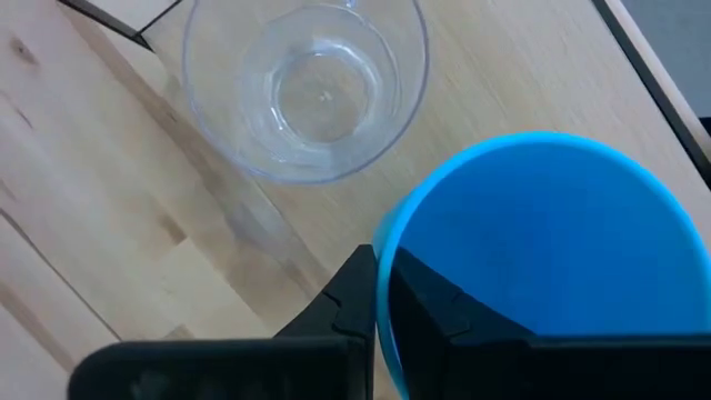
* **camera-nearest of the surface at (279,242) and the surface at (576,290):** surface at (576,290)
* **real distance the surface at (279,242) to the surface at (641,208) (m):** 0.194
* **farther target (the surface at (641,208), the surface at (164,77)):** surface at (164,77)
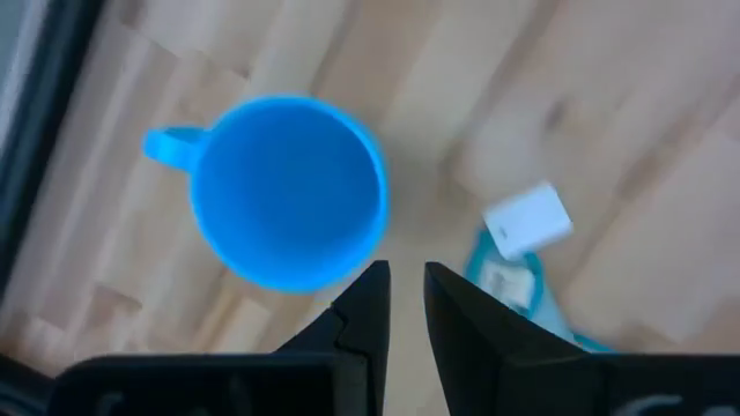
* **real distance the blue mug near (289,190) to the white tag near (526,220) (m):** 0.171
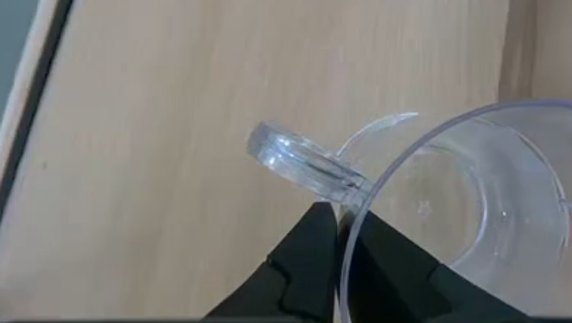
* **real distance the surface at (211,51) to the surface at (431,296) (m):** 0.204
